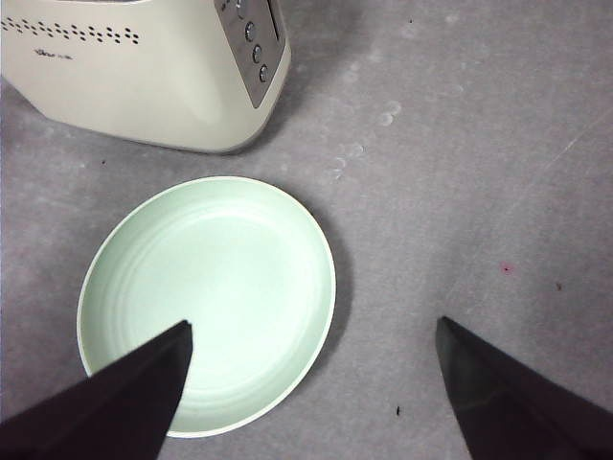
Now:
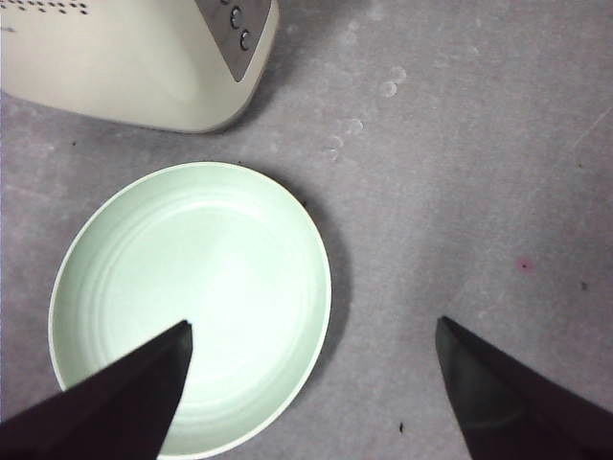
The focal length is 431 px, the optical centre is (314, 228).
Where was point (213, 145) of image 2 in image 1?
[229, 164]
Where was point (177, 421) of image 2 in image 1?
[191, 406]
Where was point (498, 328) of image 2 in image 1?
[484, 323]
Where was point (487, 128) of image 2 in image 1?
[471, 153]
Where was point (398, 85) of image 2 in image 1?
[394, 116]
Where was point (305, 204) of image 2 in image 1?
[312, 213]
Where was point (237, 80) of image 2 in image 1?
[255, 106]
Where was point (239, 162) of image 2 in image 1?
[254, 178]
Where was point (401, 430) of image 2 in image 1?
[398, 414]
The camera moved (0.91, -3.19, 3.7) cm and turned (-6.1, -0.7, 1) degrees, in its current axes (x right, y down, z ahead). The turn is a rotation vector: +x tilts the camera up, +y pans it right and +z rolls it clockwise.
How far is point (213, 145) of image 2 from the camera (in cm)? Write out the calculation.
In image 1: (229, 164)
Lens distortion: small
With the camera's turn undone = (229, 164) rotated by (6.1, 0.7, -1) degrees = (231, 118)
Shift in y = 118 − 145 = -27 px
Pixels from centre = 118 − 228 = -110 px
Depth = (focal length × move down − pixels from centre × move ahead) / shift = (431 × (-3.19) − (-110) × 3.7) / (-27) = (-1374.89 − (-407)) / (-27) = -967.89 / (-27) = 35.8 cm
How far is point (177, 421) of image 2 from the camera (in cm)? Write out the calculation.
In image 1: (191, 406)
Lens distortion: small
With the camera's turn undone = (191, 406) rotated by (6.1, 0.7, -1) degrees = (204, 356)
Shift in y = 356 − 421 = -65 px
Pixels from centre = 356 − 228 = 128 px
Depth = (focal length × move down − pixels from centre × move ahead) / shift = (431 × (-3.19) − 128 × 3.7) / (-65) = (-1374.89 − 473.6) / (-65) = -1848.49 / (-65) = 28.4 cm
